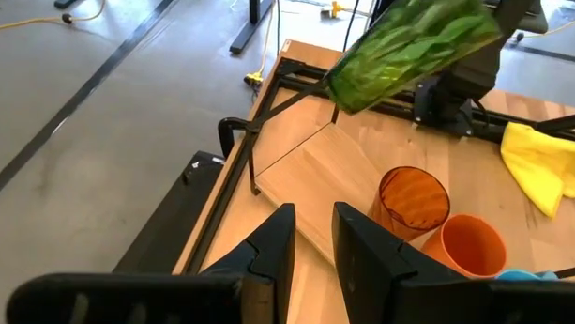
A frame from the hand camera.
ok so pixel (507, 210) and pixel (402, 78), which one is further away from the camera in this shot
Pixel (507, 210)
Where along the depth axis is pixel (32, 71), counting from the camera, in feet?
6.1 ft
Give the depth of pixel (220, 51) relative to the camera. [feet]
6.7 ft
